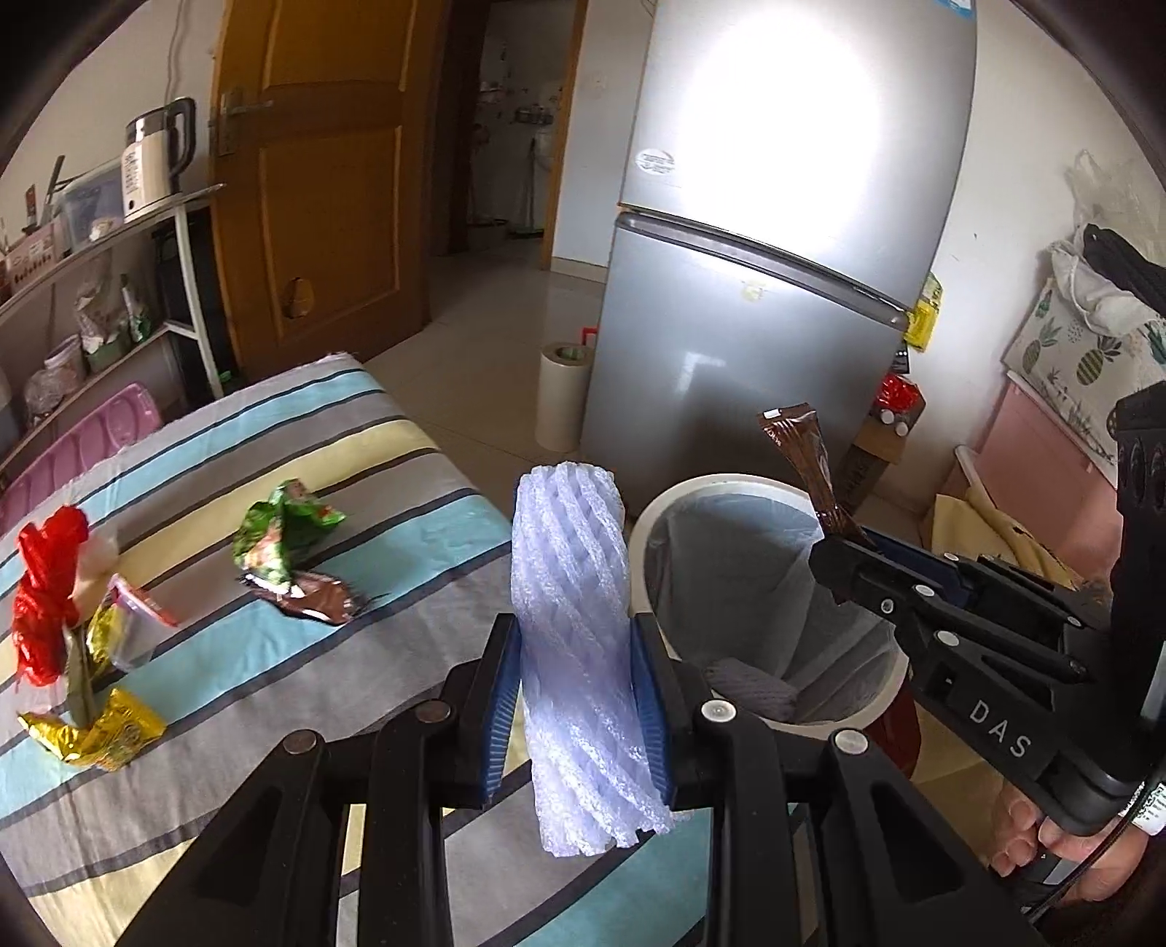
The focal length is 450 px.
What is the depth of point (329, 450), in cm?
28.4
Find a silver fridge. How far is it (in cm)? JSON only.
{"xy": [766, 256], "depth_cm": 53.2}
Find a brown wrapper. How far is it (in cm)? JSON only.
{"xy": [314, 594], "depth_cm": 18.9}
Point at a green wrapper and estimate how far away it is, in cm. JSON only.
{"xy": [285, 529], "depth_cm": 18.9}
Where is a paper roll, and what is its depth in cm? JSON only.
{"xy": [562, 394], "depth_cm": 101.1}
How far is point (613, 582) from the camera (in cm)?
11.9
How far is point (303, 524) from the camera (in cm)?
20.2
